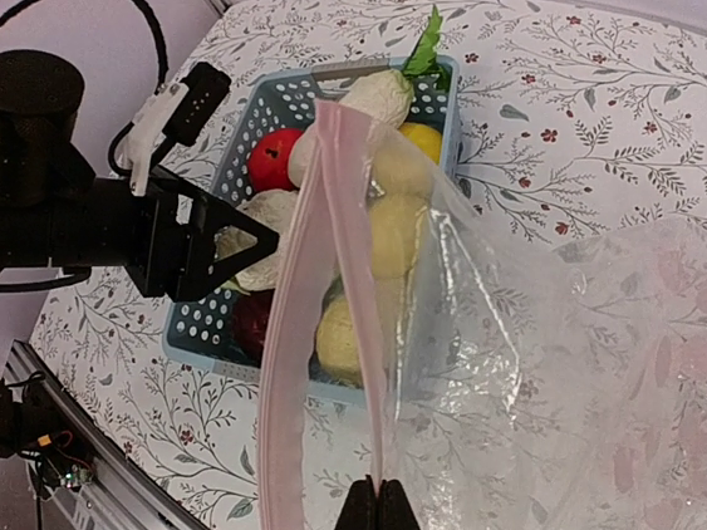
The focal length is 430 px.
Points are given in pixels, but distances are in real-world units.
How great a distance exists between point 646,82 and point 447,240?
298mm

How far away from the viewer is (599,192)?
0.33 metres

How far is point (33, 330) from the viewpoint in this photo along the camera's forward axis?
54.9 cm

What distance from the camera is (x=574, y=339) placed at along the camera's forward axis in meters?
0.29

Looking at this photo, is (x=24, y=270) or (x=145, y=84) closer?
(x=24, y=270)

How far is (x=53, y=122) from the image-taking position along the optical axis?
0.15m

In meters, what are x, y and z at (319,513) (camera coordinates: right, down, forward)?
(-0.030, 0.204, 0.312)

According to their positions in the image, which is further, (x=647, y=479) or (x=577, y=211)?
(x=577, y=211)

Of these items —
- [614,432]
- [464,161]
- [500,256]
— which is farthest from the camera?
[464,161]

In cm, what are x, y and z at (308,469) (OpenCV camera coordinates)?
(-3.9, 17.1, 33.0)

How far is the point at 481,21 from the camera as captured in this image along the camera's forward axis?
18.01 inches

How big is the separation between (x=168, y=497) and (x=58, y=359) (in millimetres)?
286

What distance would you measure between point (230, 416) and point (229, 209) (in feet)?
0.71

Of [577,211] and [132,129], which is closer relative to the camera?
[132,129]

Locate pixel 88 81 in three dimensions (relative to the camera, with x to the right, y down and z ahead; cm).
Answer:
(-43.8, -30.3, 56.9)

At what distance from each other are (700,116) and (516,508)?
40.8cm

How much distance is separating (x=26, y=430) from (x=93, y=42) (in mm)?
585

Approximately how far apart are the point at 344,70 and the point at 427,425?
1.044 ft

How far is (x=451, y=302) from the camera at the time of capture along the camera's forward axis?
1.038ft

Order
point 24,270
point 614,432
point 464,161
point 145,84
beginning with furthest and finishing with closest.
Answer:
point 145,84 → point 24,270 → point 464,161 → point 614,432

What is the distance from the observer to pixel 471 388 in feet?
1.00

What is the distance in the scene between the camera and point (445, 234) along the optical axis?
1.035 ft

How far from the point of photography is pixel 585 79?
37.7 cm
